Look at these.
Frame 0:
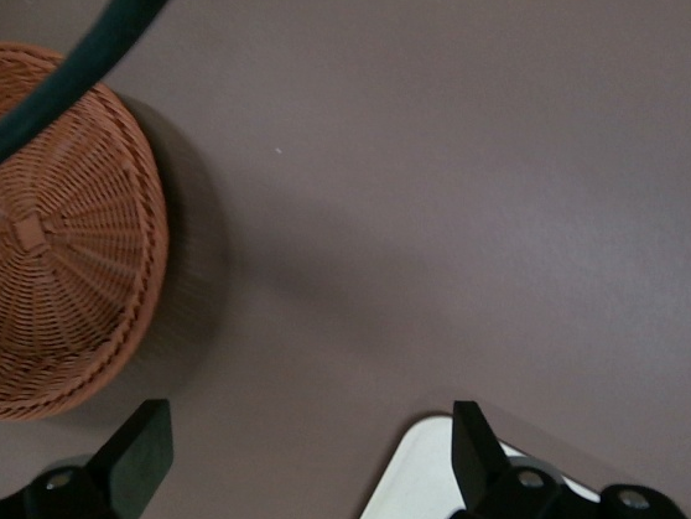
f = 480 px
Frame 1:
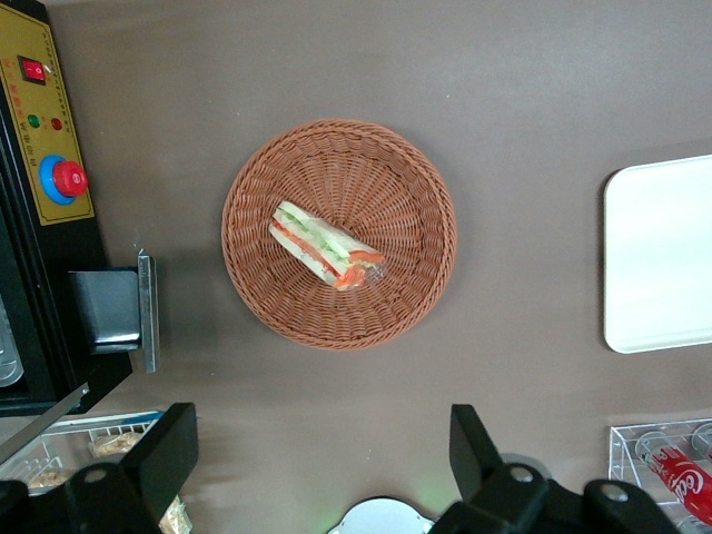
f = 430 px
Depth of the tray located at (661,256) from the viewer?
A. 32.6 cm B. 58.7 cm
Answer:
B. 58.7 cm
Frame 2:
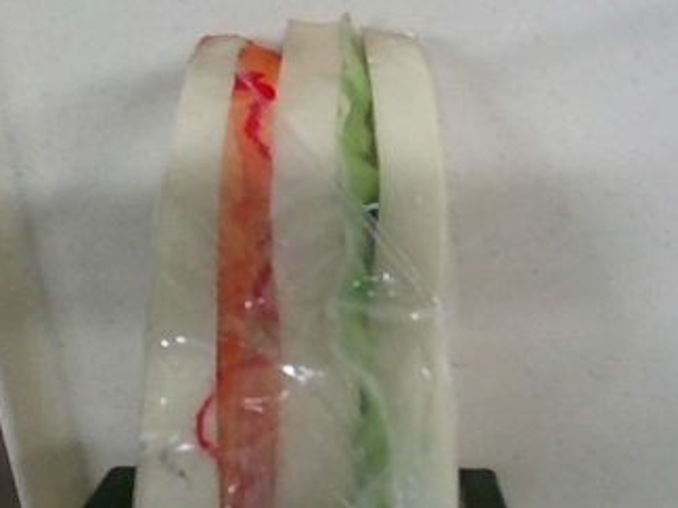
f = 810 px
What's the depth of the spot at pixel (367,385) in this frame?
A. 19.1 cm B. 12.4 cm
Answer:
B. 12.4 cm
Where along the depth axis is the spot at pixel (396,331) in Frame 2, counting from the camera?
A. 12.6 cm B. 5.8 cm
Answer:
A. 12.6 cm
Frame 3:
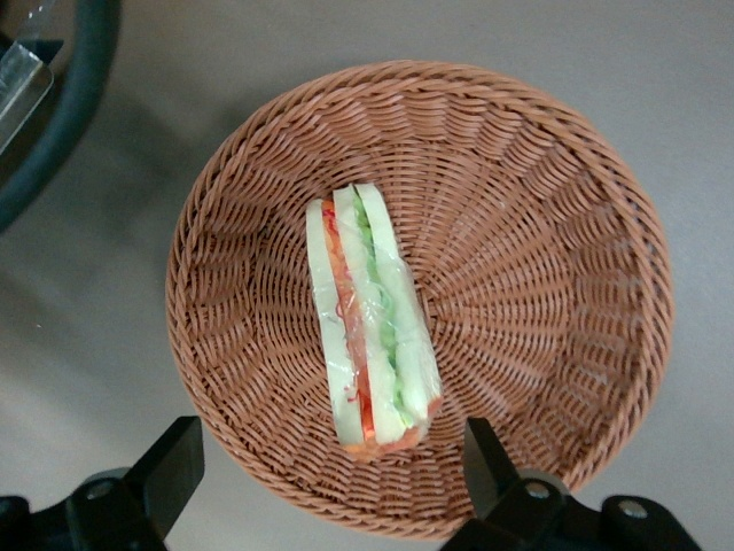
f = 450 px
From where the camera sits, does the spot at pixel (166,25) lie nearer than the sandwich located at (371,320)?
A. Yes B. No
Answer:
B. No
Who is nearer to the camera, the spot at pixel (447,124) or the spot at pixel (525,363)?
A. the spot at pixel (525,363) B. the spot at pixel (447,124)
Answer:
B. the spot at pixel (447,124)
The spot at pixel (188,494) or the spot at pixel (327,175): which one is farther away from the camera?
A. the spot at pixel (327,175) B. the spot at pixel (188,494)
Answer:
A. the spot at pixel (327,175)
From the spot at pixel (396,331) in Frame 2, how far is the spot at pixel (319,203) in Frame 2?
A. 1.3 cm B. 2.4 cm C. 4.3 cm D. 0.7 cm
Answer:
B. 2.4 cm
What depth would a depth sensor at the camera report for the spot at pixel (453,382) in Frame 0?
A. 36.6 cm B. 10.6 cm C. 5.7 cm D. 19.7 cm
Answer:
A. 36.6 cm
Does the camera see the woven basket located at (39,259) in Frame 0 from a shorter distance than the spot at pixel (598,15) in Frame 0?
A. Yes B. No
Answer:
B. No
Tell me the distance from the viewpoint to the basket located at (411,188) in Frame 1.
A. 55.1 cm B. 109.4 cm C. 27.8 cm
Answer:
A. 55.1 cm
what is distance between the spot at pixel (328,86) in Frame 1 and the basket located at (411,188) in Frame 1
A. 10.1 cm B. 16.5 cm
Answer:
B. 16.5 cm
